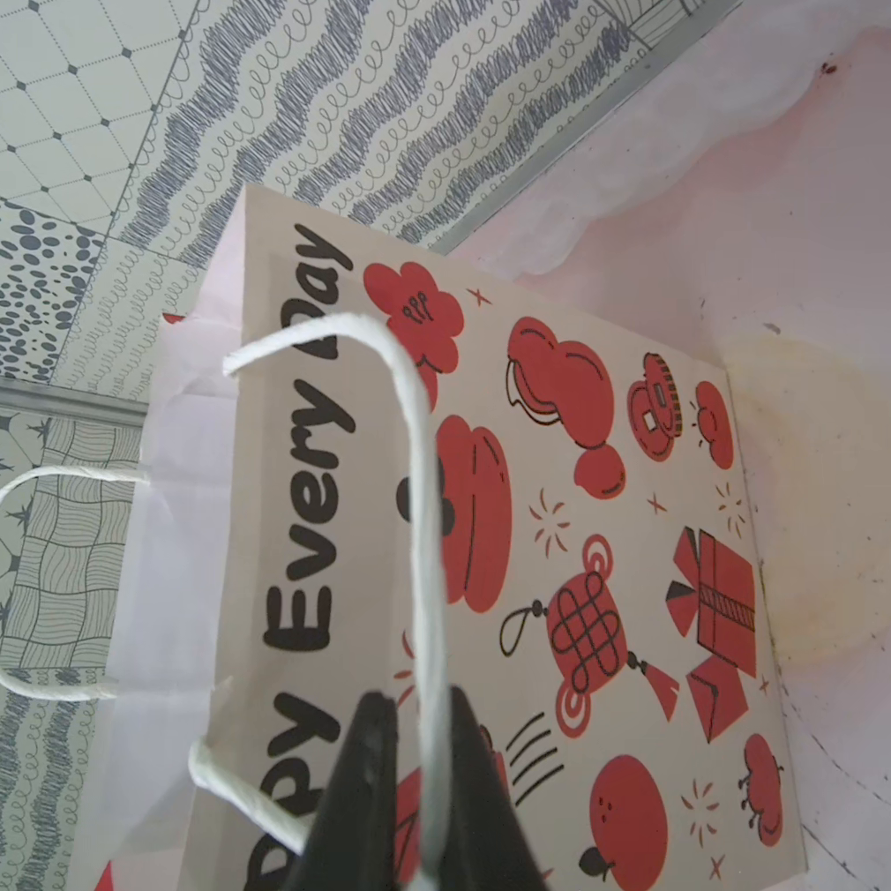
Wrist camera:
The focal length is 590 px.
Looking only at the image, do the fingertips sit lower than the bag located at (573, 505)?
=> yes
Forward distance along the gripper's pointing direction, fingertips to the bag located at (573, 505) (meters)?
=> 0.107 meters
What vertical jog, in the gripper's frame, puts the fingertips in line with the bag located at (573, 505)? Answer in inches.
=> down 1.6 inches
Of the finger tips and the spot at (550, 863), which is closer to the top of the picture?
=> the finger tips
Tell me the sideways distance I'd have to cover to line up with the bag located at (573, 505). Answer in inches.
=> right 2.3 inches
